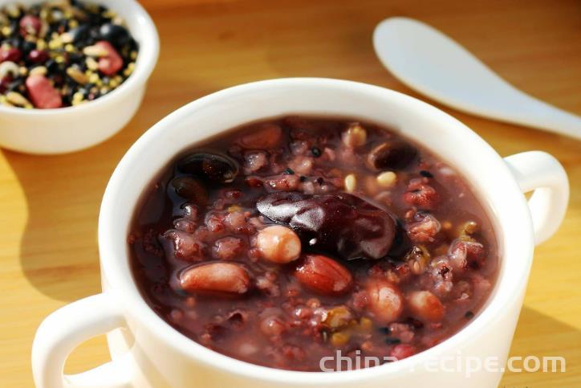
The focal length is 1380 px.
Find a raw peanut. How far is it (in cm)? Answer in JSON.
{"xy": [215, 279], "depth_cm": 34.2}
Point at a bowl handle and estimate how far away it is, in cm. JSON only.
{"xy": [542, 189], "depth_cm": 38.4}
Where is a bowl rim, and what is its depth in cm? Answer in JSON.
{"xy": [290, 377], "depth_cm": 31.5}
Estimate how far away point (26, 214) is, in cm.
44.1
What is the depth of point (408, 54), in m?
0.491
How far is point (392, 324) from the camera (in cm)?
33.6
